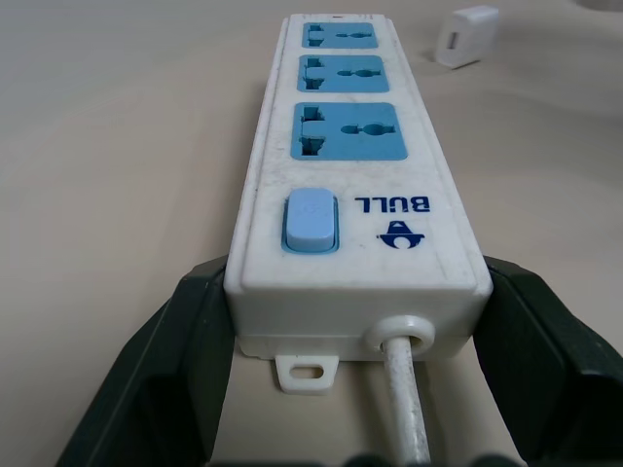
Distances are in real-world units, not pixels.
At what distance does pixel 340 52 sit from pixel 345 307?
122mm

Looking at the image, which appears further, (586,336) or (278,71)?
(278,71)

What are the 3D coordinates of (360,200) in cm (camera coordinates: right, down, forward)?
(1.2, -0.8, 9.4)

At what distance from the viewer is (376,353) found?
3.70 inches

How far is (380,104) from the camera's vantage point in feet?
0.42

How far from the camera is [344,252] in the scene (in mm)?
82

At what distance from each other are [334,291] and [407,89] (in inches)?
3.61

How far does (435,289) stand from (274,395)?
0.165ft

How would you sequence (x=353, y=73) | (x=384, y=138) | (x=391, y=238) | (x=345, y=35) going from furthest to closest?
(x=345, y=35) > (x=353, y=73) > (x=384, y=138) > (x=391, y=238)

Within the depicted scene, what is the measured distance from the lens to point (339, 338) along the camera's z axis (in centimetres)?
9.0

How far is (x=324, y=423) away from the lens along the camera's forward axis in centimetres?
9.5

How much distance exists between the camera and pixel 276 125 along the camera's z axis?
0.12 meters

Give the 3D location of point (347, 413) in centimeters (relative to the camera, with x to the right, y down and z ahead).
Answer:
(0.9, 4.5, 9.7)

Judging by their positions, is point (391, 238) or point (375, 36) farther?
point (375, 36)

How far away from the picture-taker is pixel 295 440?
0.09 m

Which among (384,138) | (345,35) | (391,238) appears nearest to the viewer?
(391,238)

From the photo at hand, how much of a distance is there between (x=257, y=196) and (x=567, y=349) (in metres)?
0.07

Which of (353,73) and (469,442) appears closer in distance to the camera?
(469,442)

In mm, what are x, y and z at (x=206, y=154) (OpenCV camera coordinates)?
(-47, -36, 172)

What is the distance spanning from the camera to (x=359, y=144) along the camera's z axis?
112 millimetres

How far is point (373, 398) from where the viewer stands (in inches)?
3.92

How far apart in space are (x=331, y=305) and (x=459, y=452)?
0.158 feet

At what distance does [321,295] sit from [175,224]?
81 mm
